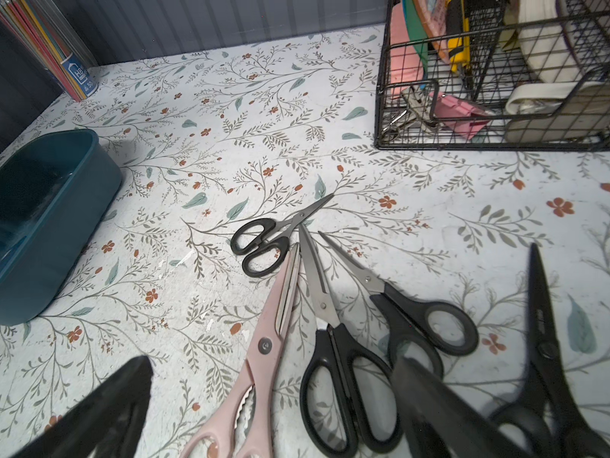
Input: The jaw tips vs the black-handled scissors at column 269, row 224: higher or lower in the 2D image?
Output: lower
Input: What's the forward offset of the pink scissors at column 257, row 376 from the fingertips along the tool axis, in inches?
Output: 2.7in
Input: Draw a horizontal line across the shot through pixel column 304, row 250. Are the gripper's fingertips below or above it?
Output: below
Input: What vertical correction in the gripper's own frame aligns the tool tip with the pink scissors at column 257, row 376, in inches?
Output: 4.0in down
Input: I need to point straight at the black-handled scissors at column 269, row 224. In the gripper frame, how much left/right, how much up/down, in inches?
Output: 0.3in left, 1.4in down
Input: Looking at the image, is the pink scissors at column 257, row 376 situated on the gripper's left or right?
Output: left
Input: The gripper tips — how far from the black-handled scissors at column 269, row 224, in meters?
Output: 0.187m
